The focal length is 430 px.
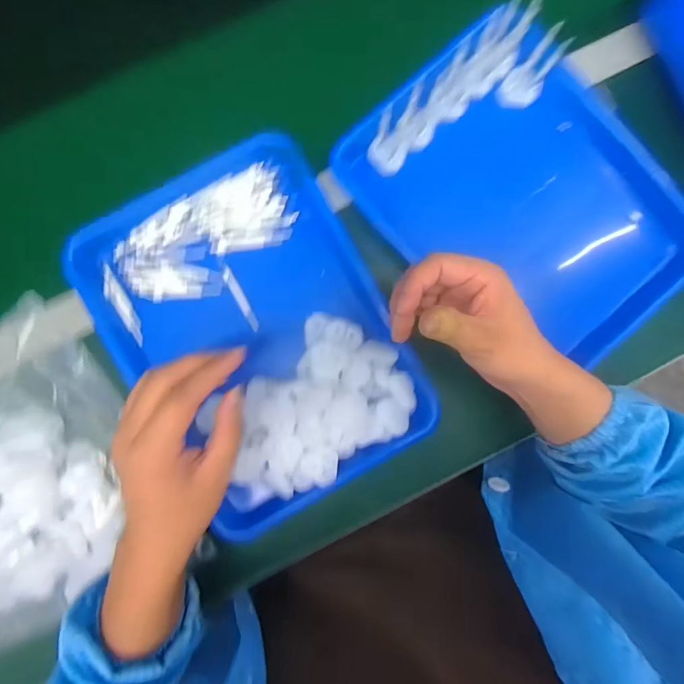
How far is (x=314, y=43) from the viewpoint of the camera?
680mm

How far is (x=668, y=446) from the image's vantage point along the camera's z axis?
1.023 ft

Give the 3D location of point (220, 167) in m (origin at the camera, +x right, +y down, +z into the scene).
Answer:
(-0.119, -0.172, 0.423)

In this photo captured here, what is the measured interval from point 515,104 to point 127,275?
16.83 inches

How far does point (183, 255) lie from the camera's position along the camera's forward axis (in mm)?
425

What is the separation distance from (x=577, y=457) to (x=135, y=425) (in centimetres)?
32.2

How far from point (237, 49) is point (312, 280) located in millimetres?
440

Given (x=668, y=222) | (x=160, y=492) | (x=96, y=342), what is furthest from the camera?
(x=668, y=222)

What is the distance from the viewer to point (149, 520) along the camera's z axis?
0.297 metres

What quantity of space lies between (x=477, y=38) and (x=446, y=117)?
0.067 metres

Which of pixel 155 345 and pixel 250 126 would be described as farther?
pixel 250 126

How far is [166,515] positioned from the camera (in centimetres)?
29.5

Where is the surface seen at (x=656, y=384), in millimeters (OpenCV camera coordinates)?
(847, 116, 1159)

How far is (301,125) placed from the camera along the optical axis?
73.5 centimetres

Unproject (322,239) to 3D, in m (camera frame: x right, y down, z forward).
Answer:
(-0.019, -0.102, 0.429)

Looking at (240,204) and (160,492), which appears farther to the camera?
(240,204)

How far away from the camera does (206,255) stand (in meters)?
0.428

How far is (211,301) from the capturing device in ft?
1.413

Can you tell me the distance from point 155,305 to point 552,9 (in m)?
0.718

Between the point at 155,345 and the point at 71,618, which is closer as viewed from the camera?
the point at 71,618

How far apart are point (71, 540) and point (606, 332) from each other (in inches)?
21.93

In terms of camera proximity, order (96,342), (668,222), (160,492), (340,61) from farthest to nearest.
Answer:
(340,61) > (668,222) > (96,342) > (160,492)

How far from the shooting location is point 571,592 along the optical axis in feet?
0.781
